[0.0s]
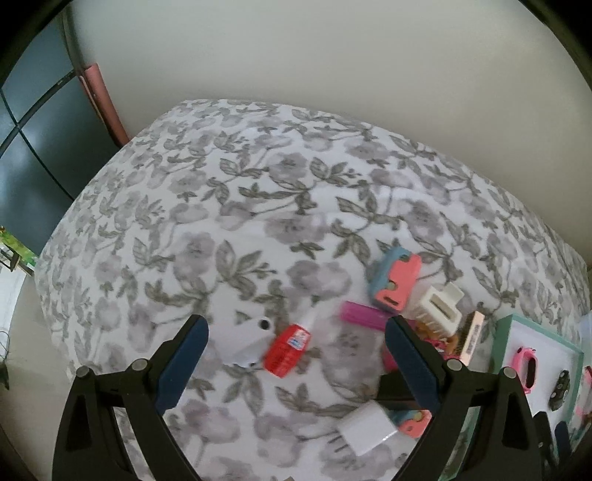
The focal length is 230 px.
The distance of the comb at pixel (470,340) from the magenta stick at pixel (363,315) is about 5 inches.
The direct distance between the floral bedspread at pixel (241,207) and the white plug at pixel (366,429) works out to 12 inches.
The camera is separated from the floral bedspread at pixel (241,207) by 12 inches.
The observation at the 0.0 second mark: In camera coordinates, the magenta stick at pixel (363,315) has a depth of 8 inches.
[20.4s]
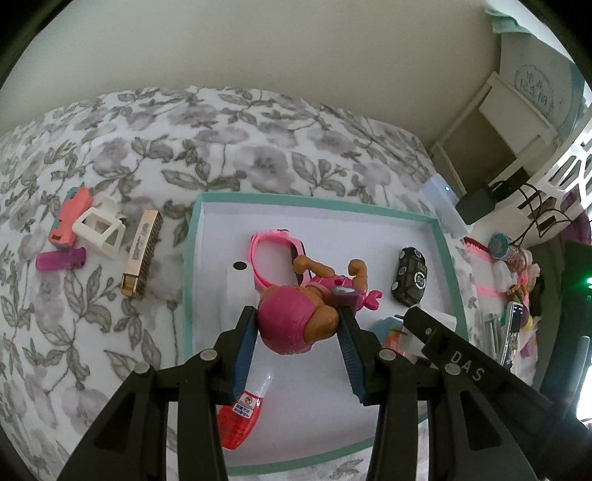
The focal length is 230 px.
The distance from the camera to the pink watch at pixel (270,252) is 8 inches.
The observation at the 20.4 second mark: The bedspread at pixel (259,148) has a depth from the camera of 10 inches.
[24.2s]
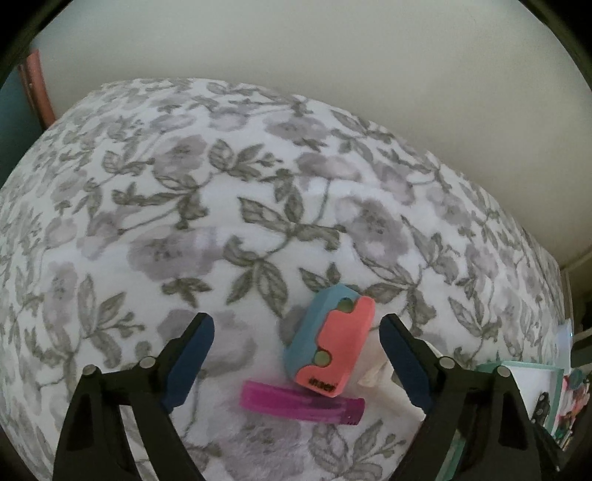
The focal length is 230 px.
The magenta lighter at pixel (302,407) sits 5 inches from the camera.
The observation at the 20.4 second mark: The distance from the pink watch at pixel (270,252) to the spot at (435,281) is 9 inches.
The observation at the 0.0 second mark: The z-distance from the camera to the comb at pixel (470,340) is 7 inches.
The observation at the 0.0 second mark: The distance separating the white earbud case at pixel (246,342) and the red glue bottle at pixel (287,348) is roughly 2 inches.
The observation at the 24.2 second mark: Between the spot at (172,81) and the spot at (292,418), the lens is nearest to the spot at (292,418).
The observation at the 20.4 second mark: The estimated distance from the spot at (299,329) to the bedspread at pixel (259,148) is 9 inches.
